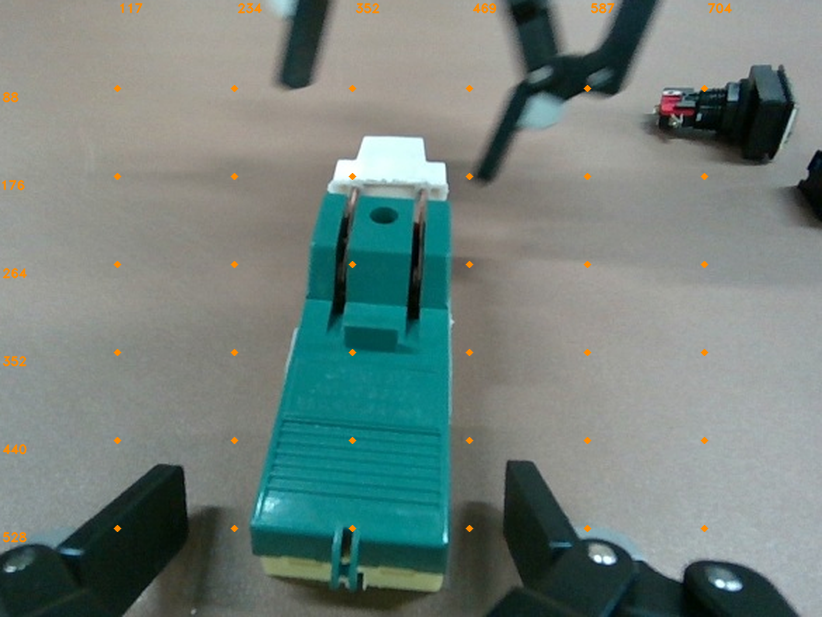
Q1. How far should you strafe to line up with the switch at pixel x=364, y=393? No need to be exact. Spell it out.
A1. right by seven millimetres

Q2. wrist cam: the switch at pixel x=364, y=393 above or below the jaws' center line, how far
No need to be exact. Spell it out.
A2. up by thirty-seven millimetres

